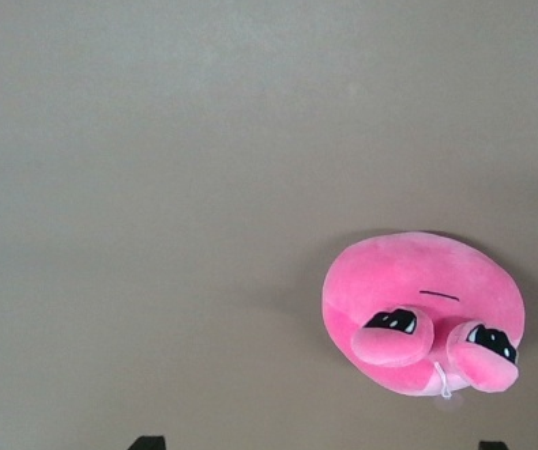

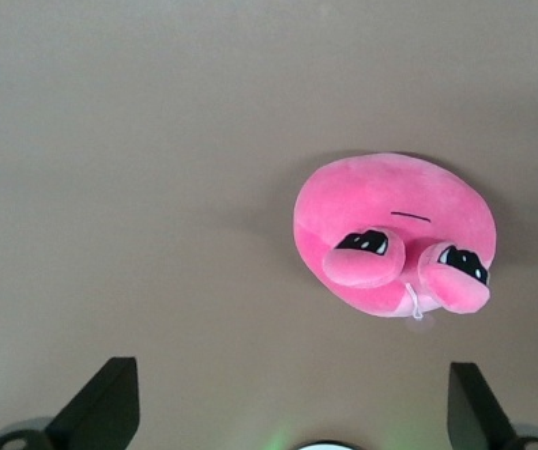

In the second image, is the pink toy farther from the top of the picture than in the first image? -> No.
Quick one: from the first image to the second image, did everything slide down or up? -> Up.
